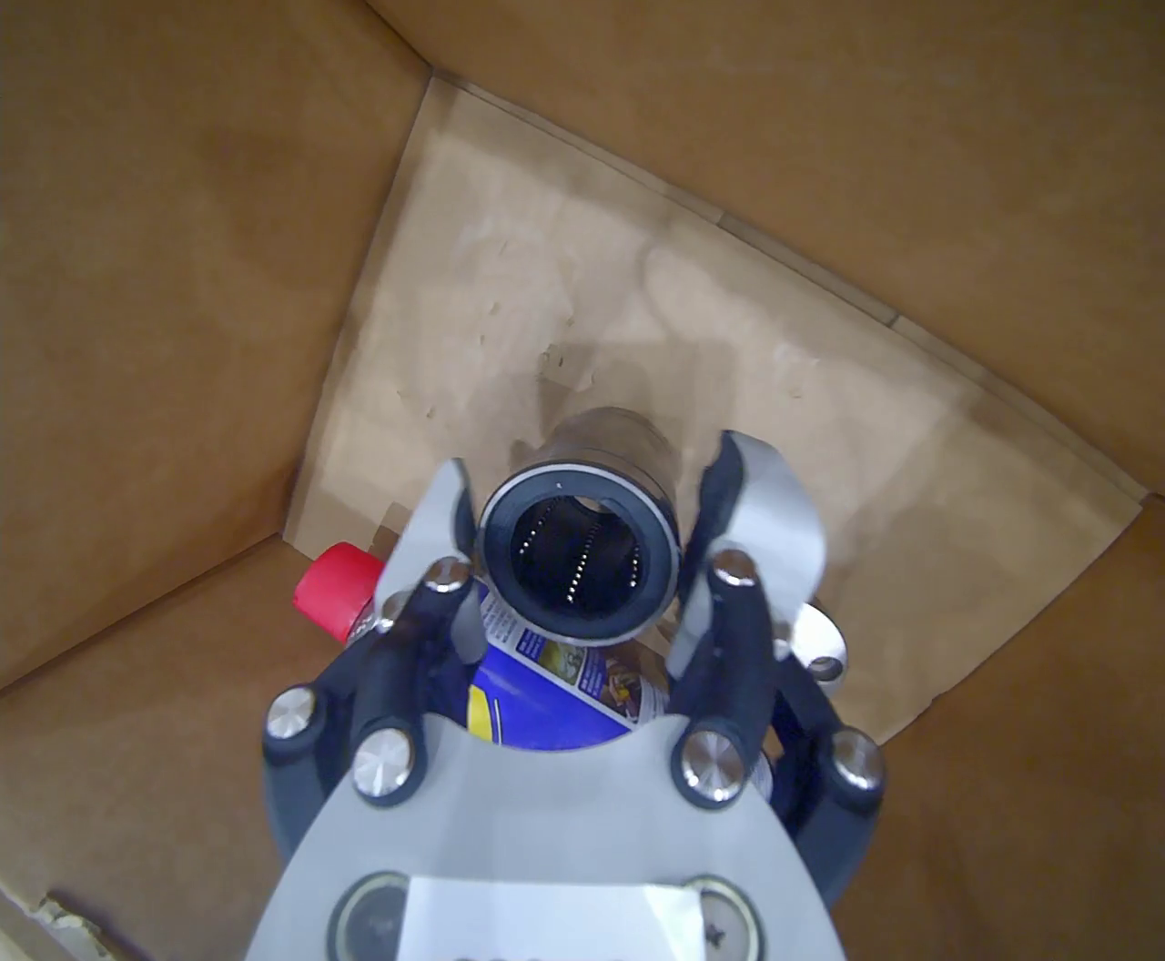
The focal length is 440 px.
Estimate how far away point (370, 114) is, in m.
0.131
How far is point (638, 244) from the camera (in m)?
0.143
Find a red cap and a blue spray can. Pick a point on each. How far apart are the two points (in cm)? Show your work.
Red cap: at (336, 581), depth ≈ 16.2 cm
Blue spray can: at (546, 699), depth ≈ 14.2 cm
Gap in the image plane ≈ 8.7 cm
Depth gap = 16.2 - 14.2 = 2.0 cm
Distance = sqrt(gap in the image plane^2 + depth gap^2) = sqrt(8.7^2 + 2.0^2) = 8.9 cm
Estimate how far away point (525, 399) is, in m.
0.168
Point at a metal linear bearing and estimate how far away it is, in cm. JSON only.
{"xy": [576, 566], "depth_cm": 11.5}
